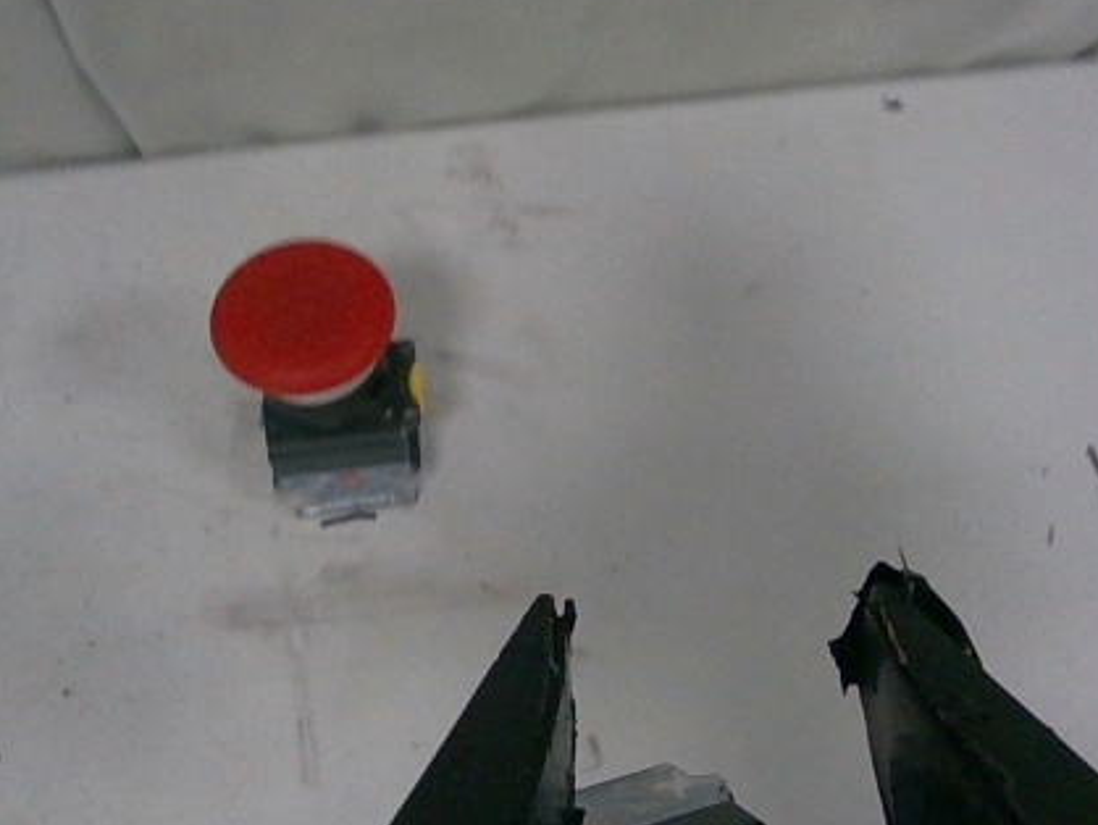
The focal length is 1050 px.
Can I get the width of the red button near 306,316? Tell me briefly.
About 3.8 centimeters, judging by the image.
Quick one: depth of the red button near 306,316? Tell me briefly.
Looks like 22.0 centimeters.
